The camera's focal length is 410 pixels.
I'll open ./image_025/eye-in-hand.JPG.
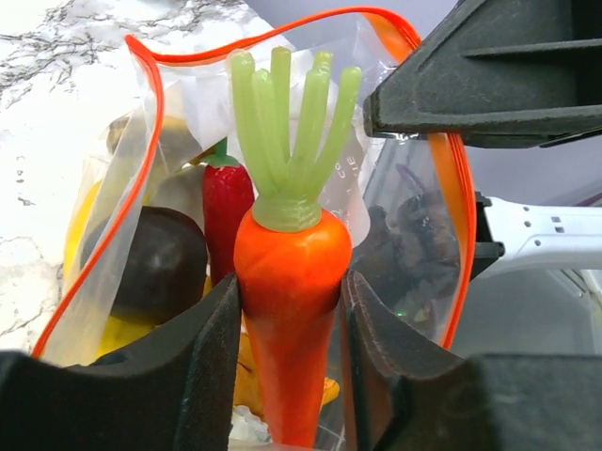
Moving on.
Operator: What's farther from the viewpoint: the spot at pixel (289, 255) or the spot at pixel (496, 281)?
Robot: the spot at pixel (496, 281)
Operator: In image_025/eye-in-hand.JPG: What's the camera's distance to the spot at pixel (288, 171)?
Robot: 11.7 cm
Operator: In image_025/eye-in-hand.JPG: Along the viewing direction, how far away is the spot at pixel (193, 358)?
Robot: 8.1 cm
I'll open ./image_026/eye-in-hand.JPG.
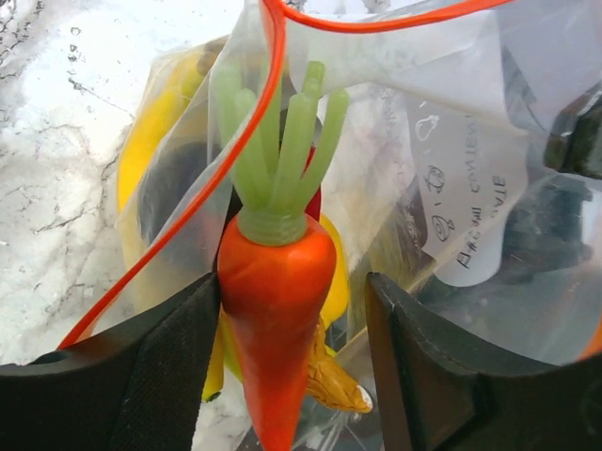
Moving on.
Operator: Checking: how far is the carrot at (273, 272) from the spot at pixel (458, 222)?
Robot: 5.7 cm
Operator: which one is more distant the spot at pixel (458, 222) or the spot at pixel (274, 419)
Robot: the spot at pixel (274, 419)
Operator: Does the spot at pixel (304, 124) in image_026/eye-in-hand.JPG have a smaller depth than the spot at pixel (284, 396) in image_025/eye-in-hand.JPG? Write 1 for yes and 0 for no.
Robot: 1
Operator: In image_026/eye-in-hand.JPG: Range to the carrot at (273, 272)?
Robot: 12.5 cm
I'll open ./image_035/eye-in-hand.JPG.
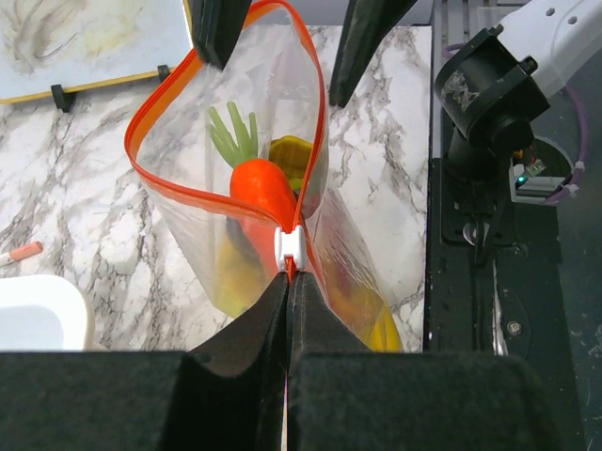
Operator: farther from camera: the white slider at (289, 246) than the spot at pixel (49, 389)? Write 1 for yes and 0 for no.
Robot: 1
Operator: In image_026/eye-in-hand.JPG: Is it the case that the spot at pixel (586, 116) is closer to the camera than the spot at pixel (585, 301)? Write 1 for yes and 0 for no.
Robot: 1
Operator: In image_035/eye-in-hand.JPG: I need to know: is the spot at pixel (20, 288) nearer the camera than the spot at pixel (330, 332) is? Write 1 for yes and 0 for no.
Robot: 0
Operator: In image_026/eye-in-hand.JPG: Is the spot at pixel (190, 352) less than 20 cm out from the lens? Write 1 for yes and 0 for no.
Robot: 1
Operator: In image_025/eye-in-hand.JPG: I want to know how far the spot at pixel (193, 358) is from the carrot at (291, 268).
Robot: 4.7 cm
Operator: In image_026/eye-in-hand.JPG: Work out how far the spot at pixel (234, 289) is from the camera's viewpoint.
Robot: 13.1 cm
